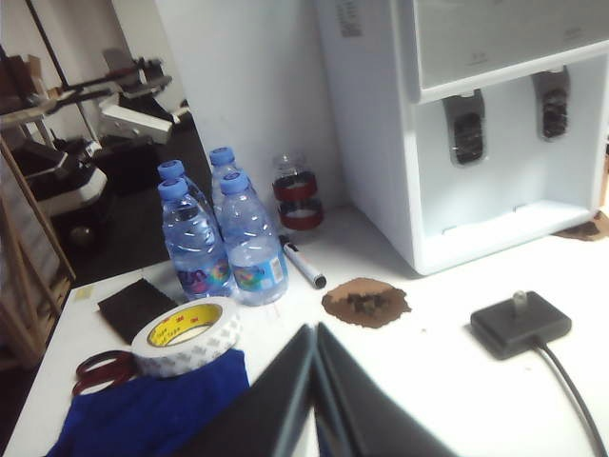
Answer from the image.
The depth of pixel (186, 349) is forty-two centimetres.
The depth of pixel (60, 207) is two hundred fifty-five centimetres.
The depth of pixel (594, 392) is thirty-four centimetres.
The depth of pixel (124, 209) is two hundred ninety-eight centimetres.
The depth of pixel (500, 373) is thirty-eight centimetres.
